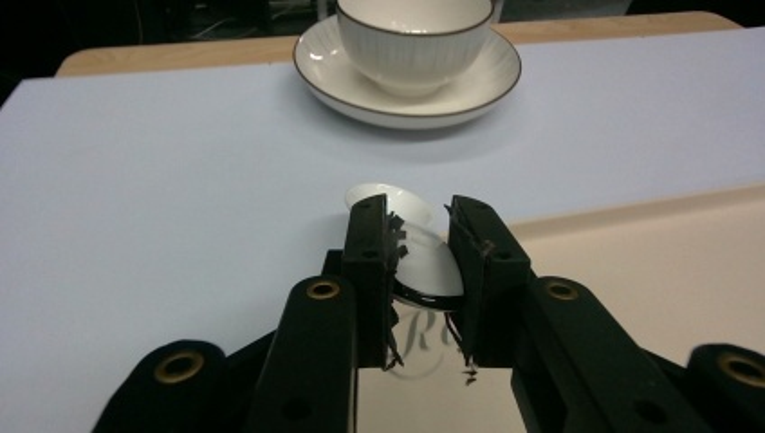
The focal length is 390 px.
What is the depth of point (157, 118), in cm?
29.7
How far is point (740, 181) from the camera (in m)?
0.274
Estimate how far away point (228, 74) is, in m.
0.341
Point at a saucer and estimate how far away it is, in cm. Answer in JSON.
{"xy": [479, 89], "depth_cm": 31.6}
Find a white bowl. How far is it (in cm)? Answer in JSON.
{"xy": [412, 40], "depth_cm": 24.5}
